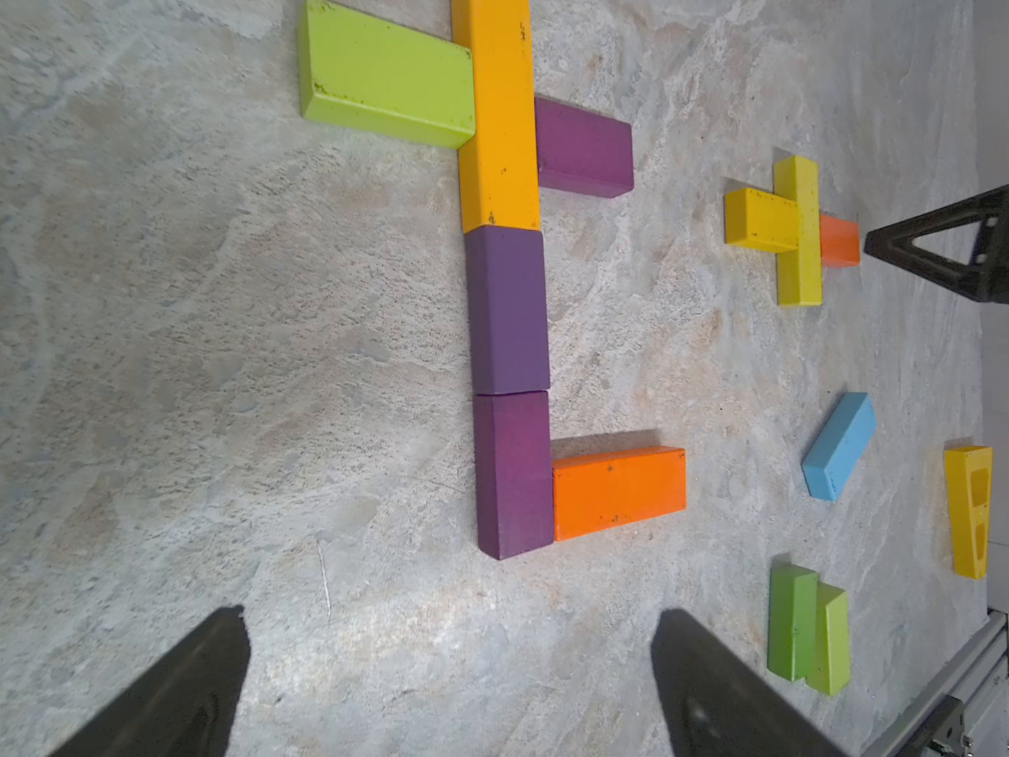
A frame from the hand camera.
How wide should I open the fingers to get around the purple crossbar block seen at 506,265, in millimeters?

About 31 mm across.

